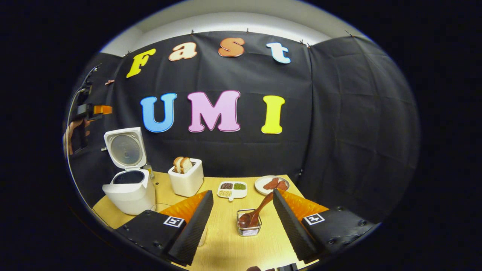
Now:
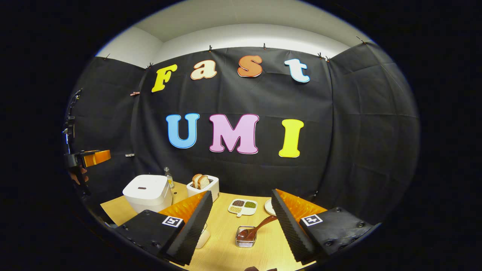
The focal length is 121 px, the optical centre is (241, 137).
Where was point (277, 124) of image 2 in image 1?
[259, 100]
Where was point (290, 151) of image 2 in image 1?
[272, 127]
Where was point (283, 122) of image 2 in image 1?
[264, 98]
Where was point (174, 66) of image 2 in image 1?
[153, 50]
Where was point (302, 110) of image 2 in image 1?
[283, 88]
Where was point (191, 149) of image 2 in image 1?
[168, 132]
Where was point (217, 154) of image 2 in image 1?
[197, 134]
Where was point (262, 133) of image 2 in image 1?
[244, 109]
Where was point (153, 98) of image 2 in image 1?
[127, 83]
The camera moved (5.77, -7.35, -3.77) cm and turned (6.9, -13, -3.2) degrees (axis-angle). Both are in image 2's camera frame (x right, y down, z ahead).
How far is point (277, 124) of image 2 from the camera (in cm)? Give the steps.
In image 1: (259, 100)
Lens distortion: too large to triangulate
Estimated depth ≈ 80.1 cm
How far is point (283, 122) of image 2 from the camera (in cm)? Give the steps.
In image 1: (264, 98)
Lens distortion: too large to triangulate
Estimated depth ≈ 79.4 cm
